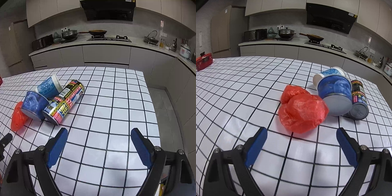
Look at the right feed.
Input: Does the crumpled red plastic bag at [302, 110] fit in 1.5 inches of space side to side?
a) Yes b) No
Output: b
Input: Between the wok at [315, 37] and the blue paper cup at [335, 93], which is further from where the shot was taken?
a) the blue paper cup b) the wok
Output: b
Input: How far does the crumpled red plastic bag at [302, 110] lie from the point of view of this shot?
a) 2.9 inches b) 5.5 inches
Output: b
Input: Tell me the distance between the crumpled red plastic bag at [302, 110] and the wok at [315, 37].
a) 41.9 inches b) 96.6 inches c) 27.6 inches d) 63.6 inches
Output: d
